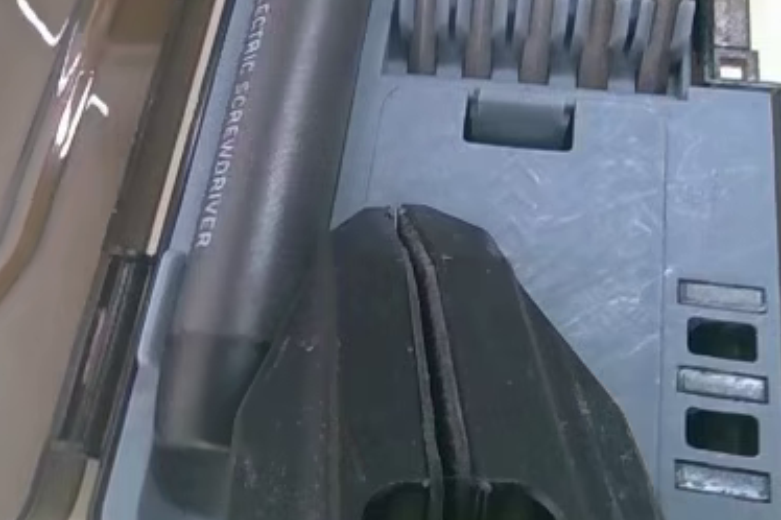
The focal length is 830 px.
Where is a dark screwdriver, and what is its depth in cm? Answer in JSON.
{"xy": [278, 84], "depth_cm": 10.6}
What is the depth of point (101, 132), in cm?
13.0
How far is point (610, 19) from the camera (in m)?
0.113
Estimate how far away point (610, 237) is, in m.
0.100
